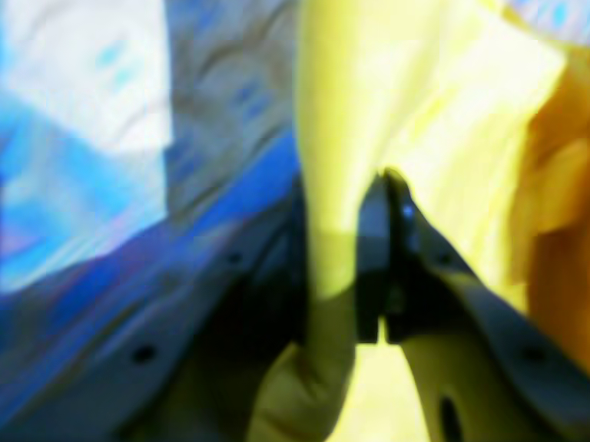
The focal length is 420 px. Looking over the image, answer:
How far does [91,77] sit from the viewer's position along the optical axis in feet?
0.350

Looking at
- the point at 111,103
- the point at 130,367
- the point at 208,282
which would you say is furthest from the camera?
the point at 111,103

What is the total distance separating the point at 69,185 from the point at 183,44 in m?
0.047

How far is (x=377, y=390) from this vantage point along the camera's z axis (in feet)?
0.513

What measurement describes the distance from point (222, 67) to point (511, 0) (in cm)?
16.2

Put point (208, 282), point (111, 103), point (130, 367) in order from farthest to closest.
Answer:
1. point (111, 103)
2. point (208, 282)
3. point (130, 367)

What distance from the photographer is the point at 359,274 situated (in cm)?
9.7

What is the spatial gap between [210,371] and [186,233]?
2.18 inches

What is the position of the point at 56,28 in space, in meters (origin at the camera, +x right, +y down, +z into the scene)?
(-0.053, -0.044, 0.102)

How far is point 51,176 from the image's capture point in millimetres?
105

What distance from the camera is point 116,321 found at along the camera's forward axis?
0.385ft

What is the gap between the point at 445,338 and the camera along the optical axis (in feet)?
0.262

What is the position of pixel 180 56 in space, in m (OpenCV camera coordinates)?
(-0.030, -0.044, 0.116)

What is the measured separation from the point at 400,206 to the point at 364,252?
0.050 feet

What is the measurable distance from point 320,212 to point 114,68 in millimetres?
62

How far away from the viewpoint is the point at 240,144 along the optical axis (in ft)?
0.422

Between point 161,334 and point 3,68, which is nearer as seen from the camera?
point 161,334

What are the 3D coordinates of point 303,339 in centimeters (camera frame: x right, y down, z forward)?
(0.3, 3.0, 10.5)

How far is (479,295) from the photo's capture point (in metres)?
0.075

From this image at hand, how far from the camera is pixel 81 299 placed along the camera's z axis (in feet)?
0.368

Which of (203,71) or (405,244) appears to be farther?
(203,71)

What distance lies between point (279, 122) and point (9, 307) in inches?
3.33

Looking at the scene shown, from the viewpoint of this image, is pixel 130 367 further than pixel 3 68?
No
